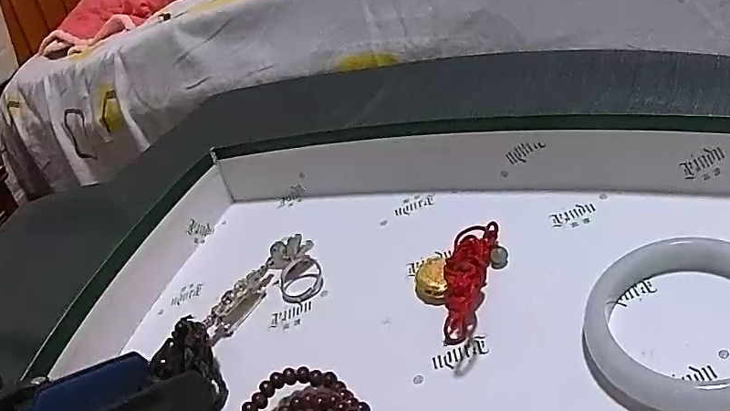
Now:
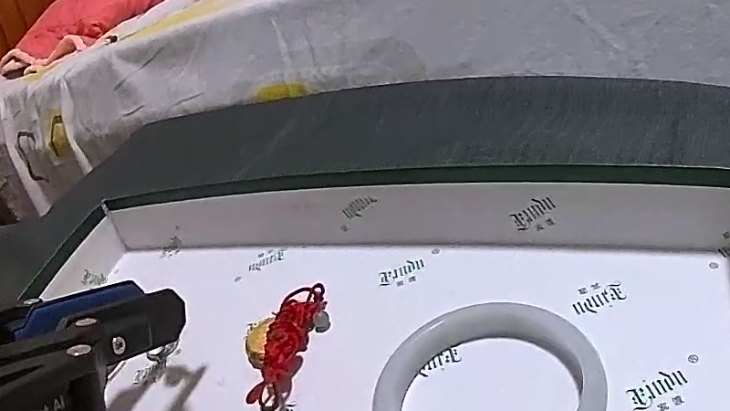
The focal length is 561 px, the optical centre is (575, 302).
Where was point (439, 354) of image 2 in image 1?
[633, 286]
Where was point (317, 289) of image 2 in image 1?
[491, 228]
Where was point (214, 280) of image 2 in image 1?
[355, 225]
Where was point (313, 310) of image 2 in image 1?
[490, 247]
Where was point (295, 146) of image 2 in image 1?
[401, 108]
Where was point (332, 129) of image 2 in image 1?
[440, 93]
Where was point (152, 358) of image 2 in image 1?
[292, 300]
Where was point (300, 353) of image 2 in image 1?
[482, 288]
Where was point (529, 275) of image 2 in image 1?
[702, 218]
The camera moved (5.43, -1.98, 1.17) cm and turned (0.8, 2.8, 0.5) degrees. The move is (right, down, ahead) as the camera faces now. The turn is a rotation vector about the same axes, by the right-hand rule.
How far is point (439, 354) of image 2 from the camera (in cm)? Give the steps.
Same point in image 1: (633, 286)
Lens distortion: small
With the camera's turn undone = (633, 286) rotated by (-0.8, -2.8, -0.5) degrees = (605, 294)
Shift in x = 605 - 439 = 166 px
Pixels from centre = 605 - 575 = 30 px
Depth = (focal length * move right - pixels from centre * move ahead) / shift = (561 * 5.43 - 30 * 1.17) / 166 = (3046.23 - 35.1) / 166 = 3011.13 / 166 = 18.1 cm
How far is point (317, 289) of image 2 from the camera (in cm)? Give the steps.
Same point in image 1: (491, 228)
Lens distortion: too large to triangulate
Depth: about 19.4 cm
